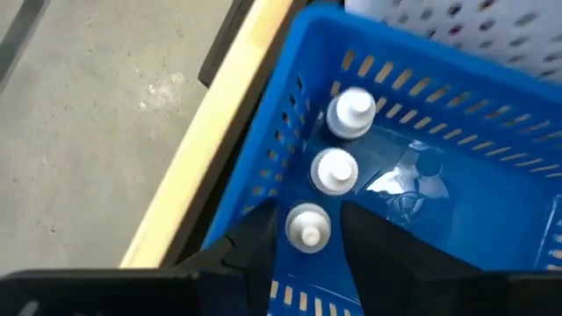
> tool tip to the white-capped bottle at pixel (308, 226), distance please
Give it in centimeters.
1.3 centimeters
